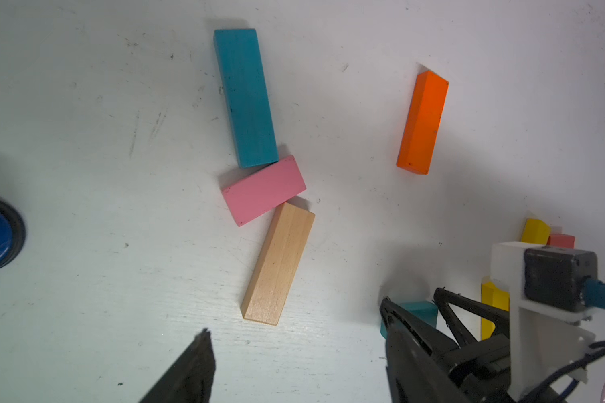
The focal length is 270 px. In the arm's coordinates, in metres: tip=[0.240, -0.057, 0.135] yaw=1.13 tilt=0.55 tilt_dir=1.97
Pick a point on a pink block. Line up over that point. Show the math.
Pink block: pixel (264, 188)
Spot straight below the gripper: (244, 248)
Error right in the image ≈ 0.013 m
Error up in the image ≈ 0.046 m
Image right, in the arm's axes = (cos(yaw), sin(yaw)) = (cos(1.13), sin(1.13)) = (0.427, 0.904)
Image up, in the arm's axes = (-sin(yaw), cos(yaw)) = (-0.904, 0.427)
Move = error right * image right + error up * image up = 0.013 * (0.427, 0.904) + 0.046 * (-0.904, 0.427) = (-0.036, 0.031) m
New position = tip + move = (0.240, -0.057) + (-0.036, 0.031) = (0.204, -0.026) m
Length of the move = sqrt((-0.036)^2 + 0.031^2) = 0.048 m
Lined up before moving (within 0.02 m)? 0.048 >= 0.02, so no
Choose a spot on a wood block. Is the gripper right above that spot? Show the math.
Wood block: pixel (278, 262)
Spot straight below the gripper: (244, 248)
Error right in the image ≈ 0.024 m
Error up in the image ≈ -0.009 m
Image right, in the arm's axes = (cos(yaw), sin(yaw)) = (cos(1.13), sin(1.13)) = (0.427, 0.904)
Image up, in the arm's axes = (-sin(yaw), cos(yaw)) = (-0.904, 0.427)
Move = error right * image right + error up * image up = 0.024 * (0.427, 0.904) + (-0.009) * (-0.904, 0.427) = (0.018, 0.018) m
New position = tip + move = (0.240, -0.057) + (0.018, 0.018) = (0.258, -0.039) m
Length of the move = sqrt(0.018^2 + 0.018^2) = 0.025 m
Lined up (within 0.02 m)? 0.025 >= 0.02, so no
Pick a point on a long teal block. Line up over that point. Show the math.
Long teal block: pixel (244, 98)
Spot straight below the gripper: (244, 248)
Error right in the image ≈ 0.000 m
Error up in the image ≈ 0.106 m
Image right, in the arm's axes = (cos(yaw), sin(yaw)) = (cos(1.13), sin(1.13)) = (0.427, 0.904)
Image up, in the arm's axes = (-sin(yaw), cos(yaw)) = (-0.904, 0.427)
Move = error right * image right + error up * image up = 0.000 * (0.427, 0.904) + 0.106 * (-0.904, 0.427) = (-0.096, 0.045) m
New position = tip + move = (0.240, -0.057) + (-0.096, 0.045) = (0.144, -0.012) m
Length of the move = sqrt((-0.096)^2 + 0.045^2) = 0.106 m
Lined up before moving (within 0.02 m)? 0.106 >= 0.02, so no
